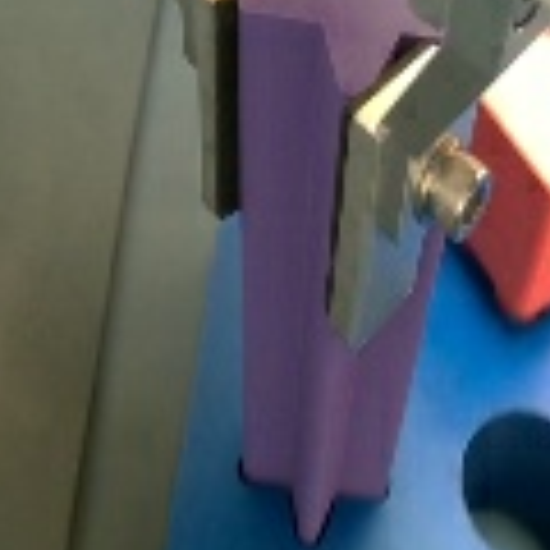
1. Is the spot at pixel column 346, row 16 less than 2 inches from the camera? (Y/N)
N
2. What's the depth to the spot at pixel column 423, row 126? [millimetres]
Close to 123 millimetres.
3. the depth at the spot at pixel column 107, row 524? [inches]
Close to 10.5 inches.
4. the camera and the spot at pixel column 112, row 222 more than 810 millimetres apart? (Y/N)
N
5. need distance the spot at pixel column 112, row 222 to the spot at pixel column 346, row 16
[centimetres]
Approximately 21.8 centimetres.
